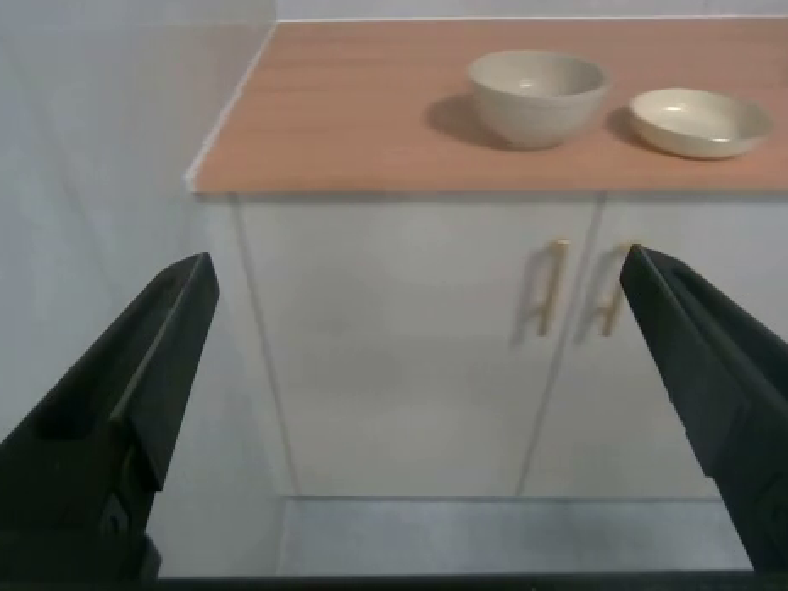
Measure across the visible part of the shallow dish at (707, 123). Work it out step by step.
Actual size ~ 14.6 cm
Edges: (631, 123), (770, 123)
Apparent size = 770 - 631 = 139 px
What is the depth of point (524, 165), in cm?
55.7
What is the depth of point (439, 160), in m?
0.56
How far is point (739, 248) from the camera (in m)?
0.63
